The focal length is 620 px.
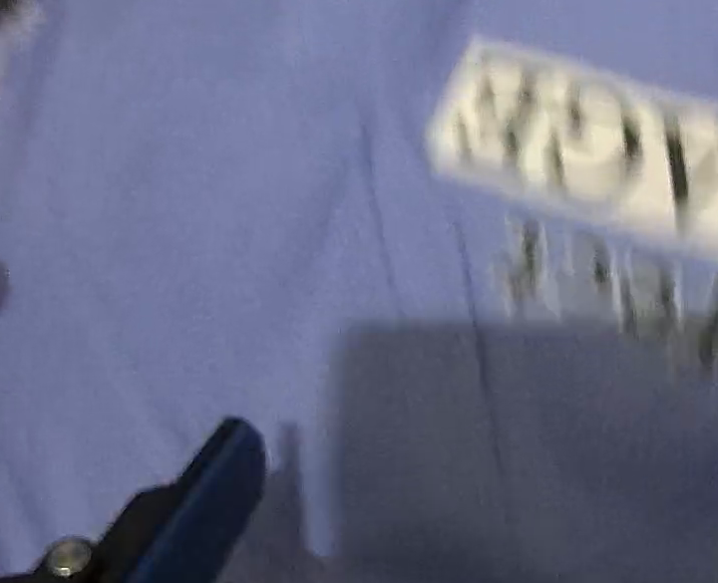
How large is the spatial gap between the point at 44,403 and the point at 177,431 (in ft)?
0.243

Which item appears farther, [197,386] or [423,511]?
[197,386]

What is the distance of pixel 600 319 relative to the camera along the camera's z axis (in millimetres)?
127

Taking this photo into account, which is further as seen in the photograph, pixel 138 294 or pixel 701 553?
pixel 138 294

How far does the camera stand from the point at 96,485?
0.567 feet

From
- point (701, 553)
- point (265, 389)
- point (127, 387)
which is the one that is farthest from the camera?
point (127, 387)

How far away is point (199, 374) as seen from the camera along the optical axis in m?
0.165

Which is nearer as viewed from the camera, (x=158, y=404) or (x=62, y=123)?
(x=158, y=404)

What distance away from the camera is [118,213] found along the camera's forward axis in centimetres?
20.9

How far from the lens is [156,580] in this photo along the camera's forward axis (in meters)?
0.078

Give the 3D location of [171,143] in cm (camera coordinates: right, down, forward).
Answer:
(-6.8, -5.0, 20.6)

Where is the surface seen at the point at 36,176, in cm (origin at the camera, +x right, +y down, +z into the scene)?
(-15.2, -4.9, 25.3)

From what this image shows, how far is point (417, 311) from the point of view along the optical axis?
14.4 cm

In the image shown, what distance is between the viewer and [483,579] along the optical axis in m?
0.121

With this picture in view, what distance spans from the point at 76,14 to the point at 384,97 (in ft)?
0.787

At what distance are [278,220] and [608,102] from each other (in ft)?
0.305

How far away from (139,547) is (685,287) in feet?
0.385

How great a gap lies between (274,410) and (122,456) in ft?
0.189

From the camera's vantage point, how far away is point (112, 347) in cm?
18.7

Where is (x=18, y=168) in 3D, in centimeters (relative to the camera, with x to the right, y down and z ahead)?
(-17.1, -5.5, 26.5)

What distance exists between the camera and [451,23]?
165 mm

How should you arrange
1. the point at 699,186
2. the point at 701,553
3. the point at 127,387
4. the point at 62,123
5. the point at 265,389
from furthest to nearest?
the point at 62,123 → the point at 127,387 → the point at 265,389 → the point at 699,186 → the point at 701,553

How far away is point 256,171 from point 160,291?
0.047 m
